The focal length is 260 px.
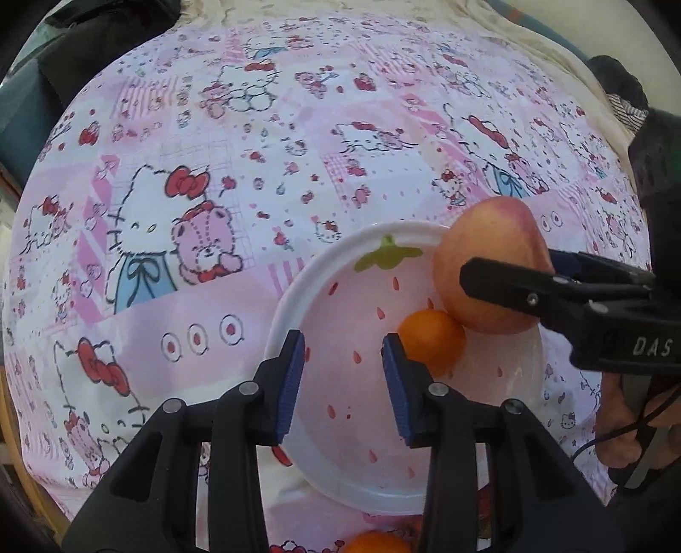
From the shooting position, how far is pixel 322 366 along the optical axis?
154 mm

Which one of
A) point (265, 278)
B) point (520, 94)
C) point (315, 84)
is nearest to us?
point (265, 278)

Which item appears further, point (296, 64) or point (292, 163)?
point (296, 64)

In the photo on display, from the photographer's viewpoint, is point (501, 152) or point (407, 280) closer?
point (407, 280)

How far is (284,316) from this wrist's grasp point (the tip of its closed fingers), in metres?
0.036

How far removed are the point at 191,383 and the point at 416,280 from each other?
16.8 centimetres

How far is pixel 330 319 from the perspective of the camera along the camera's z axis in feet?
0.531

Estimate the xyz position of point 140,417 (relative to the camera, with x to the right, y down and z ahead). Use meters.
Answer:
(-0.135, 0.096, 0.116)

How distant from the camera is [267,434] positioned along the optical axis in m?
0.063

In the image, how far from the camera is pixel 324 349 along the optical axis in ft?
0.517

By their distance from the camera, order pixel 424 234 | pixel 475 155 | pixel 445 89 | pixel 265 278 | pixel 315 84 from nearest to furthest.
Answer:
pixel 265 278, pixel 424 234, pixel 475 155, pixel 315 84, pixel 445 89

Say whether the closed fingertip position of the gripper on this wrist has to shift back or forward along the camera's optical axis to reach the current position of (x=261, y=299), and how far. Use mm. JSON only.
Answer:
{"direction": "forward", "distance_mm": 20}

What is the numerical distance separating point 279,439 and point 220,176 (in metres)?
0.184

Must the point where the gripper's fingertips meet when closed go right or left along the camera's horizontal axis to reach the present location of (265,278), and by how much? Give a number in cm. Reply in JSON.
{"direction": "left", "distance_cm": 4.6}

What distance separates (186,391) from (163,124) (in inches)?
9.71

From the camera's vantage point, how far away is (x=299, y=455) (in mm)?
115

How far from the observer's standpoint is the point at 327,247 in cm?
16.1

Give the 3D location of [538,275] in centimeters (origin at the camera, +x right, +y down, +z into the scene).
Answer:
(7.7, 0.1, 8.2)

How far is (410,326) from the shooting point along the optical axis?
0.461 feet

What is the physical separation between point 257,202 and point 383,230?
9.1 centimetres

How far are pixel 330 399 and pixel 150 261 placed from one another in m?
0.144

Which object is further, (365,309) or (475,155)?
(475,155)

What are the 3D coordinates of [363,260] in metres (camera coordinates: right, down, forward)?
(0.014, -0.008, 0.173)

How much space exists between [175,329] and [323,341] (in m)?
0.095

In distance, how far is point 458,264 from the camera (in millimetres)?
123

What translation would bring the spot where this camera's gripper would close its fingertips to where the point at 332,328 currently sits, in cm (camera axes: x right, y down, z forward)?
(-0.6, 0.0, 3.1)

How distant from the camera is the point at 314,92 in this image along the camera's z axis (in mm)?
234
